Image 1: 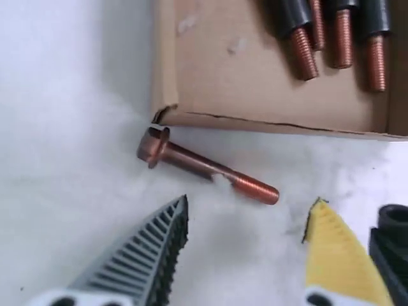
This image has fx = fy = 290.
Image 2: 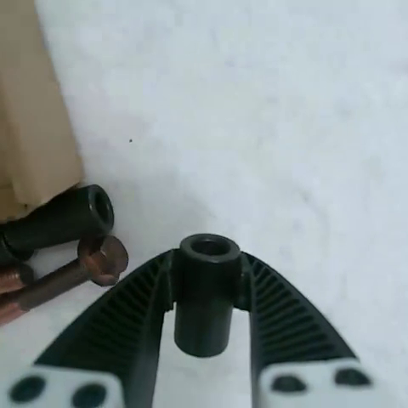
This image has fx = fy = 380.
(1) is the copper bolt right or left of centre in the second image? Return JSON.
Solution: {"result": "left"}
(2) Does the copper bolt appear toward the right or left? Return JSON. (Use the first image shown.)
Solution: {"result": "right"}
